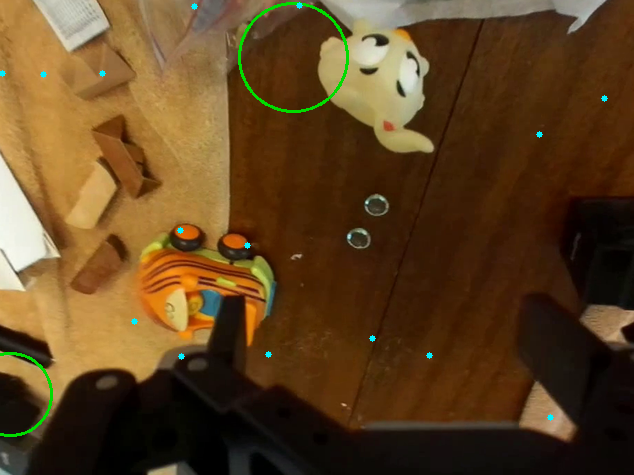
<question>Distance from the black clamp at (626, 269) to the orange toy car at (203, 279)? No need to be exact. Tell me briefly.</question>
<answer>Looks like 30 cm.</answer>
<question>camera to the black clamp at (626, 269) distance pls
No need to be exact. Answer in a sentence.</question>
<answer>Its depth is about 34 cm.</answer>
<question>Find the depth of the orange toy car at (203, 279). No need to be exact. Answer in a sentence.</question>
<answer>It's 42 cm away.</answer>
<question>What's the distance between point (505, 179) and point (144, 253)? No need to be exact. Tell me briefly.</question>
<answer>About 30 cm, straight-line.</answer>
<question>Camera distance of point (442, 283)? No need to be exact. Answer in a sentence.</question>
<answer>The depth is 44 cm.</answer>
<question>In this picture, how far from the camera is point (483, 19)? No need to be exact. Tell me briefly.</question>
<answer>Somewhere near 33 cm.</answer>
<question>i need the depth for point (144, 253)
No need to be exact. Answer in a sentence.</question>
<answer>I'd estimate 44 cm.</answer>
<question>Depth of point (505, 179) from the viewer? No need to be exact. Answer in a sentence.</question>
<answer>It's about 38 cm away.</answer>
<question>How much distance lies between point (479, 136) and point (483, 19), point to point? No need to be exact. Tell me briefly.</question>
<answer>approx 8 cm</answer>
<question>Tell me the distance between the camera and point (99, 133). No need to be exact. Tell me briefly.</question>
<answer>Maybe 39 cm.</answer>
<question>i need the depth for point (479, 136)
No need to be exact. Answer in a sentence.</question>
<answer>It's roughly 37 cm from the lens.</answer>
